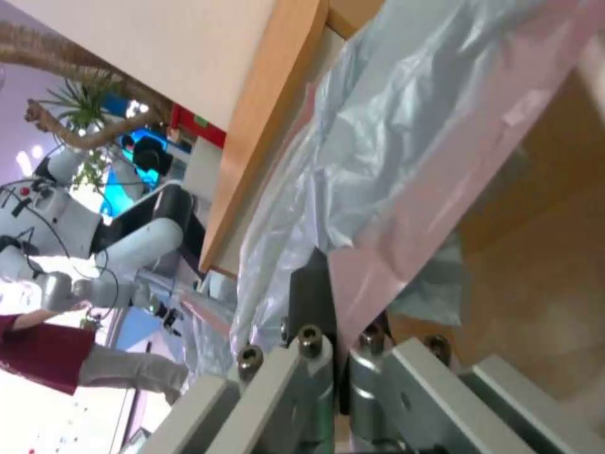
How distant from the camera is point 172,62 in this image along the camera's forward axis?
0.707 meters

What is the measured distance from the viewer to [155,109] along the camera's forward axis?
4.104ft

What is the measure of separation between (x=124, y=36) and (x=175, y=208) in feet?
3.015

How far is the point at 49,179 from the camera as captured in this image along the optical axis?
1479 mm

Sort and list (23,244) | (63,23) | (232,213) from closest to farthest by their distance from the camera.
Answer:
(232,213) → (63,23) → (23,244)

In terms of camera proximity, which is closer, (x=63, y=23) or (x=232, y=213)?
(x=232, y=213)

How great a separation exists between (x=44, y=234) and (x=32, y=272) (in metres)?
0.175

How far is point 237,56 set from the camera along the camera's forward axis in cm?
70.8

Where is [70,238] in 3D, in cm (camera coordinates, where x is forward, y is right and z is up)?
(143.4, -108.0, -4.0)

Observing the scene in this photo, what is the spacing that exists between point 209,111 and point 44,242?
1.135 meters

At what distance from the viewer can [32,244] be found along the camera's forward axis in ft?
4.445

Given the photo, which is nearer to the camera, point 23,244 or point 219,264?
point 219,264

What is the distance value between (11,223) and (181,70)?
1.178m

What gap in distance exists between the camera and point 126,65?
2.308ft

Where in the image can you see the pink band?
[405, 227]

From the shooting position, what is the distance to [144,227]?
1434mm

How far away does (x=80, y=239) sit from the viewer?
1454mm

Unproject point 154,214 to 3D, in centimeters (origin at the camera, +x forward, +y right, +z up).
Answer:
(147.7, -70.6, 4.4)
